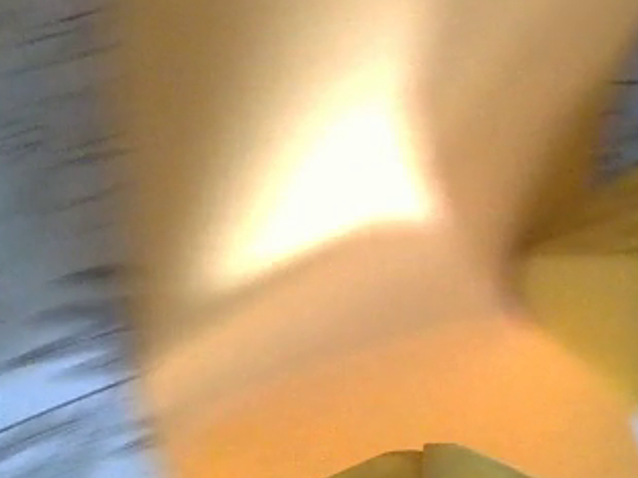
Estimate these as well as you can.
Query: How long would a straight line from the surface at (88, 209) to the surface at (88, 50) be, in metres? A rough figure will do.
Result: Looks like 0.02 metres.
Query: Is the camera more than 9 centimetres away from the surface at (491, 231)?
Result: Yes.
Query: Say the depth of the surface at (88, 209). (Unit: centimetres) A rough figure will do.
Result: It's roughly 11 centimetres from the lens.
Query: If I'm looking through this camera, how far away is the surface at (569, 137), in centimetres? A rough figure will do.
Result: About 15 centimetres from the camera.
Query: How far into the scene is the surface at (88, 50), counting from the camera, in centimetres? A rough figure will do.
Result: That's 10 centimetres.
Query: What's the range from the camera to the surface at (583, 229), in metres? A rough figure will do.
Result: Roughly 0.15 metres from the viewpoint.
